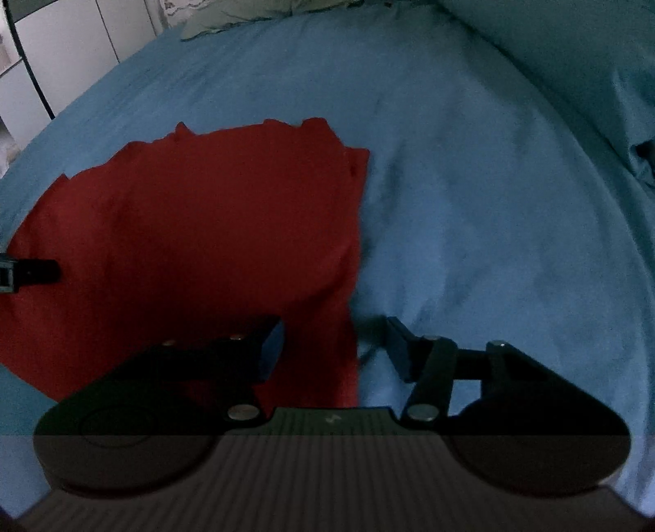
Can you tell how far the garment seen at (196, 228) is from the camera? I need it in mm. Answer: Its depth is about 169 millimetres.
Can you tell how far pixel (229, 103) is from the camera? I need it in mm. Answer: Its depth is about 271 millimetres.
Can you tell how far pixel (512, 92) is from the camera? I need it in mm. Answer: Its depth is about 235 millimetres.
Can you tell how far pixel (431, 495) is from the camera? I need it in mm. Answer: Its depth is about 38 millimetres.
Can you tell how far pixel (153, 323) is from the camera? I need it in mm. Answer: Its depth is about 143 millimetres.
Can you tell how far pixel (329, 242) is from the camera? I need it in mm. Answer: Its depth is about 156 millimetres.
